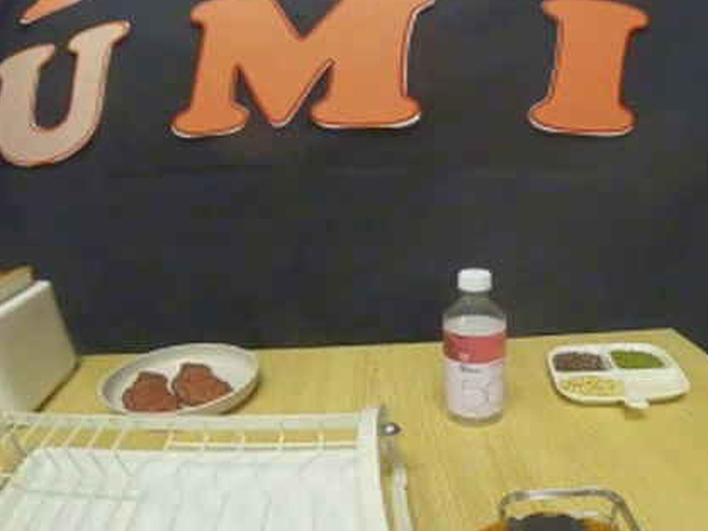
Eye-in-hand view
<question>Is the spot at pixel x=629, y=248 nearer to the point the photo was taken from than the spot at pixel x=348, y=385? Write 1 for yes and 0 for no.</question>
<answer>0</answer>
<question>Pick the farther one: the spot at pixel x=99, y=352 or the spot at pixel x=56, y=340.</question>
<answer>spot at pixel x=99, y=352</answer>
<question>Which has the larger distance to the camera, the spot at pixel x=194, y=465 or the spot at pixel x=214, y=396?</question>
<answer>spot at pixel x=214, y=396</answer>
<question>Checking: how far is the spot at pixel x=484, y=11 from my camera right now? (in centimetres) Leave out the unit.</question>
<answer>71.1</answer>
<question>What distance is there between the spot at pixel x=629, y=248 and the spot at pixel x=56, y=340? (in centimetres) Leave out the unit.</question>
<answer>85.5</answer>
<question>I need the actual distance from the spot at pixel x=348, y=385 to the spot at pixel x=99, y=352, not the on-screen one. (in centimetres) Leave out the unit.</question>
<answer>49.4</answer>
